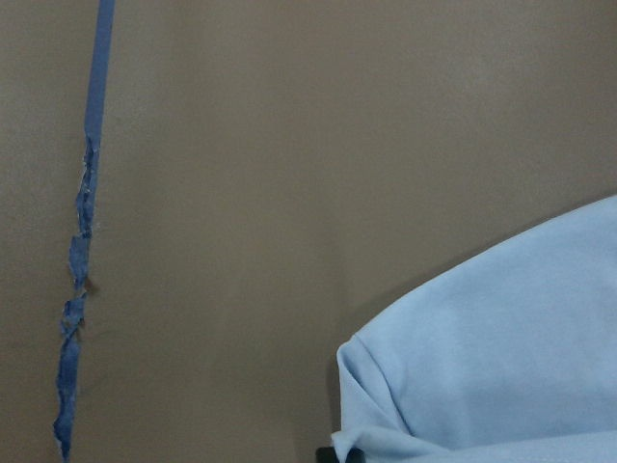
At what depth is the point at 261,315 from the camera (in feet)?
0.70

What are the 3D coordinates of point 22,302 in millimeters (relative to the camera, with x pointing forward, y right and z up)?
(220, -141, -34)

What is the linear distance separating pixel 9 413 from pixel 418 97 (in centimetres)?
25.4

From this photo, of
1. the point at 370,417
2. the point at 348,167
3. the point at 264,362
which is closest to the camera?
the point at 370,417

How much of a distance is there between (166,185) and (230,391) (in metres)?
0.11

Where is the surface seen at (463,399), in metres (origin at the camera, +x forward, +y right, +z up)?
(0.196, 0.068, -0.073)

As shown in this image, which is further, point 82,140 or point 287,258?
point 82,140

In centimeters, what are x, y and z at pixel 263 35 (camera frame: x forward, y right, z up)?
(25.7, -2.6, 11.4)

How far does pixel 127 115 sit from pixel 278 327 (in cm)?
14.3

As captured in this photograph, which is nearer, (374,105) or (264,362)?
(264,362)

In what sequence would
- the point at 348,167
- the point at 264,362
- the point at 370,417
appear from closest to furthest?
the point at 370,417
the point at 264,362
the point at 348,167

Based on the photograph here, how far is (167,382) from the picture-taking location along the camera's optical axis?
20.6cm

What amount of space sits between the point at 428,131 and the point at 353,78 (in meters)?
0.05

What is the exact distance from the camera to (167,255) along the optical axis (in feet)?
0.73

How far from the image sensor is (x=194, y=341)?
0.692ft

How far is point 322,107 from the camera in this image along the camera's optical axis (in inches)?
9.53

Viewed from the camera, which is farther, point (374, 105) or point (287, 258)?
point (374, 105)

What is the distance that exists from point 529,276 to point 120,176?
0.692 feet

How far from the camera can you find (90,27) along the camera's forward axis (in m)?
0.27

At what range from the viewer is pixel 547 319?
0.668ft

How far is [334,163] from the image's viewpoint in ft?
0.76

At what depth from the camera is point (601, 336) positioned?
20.0 cm

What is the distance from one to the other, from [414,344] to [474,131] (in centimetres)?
11.5
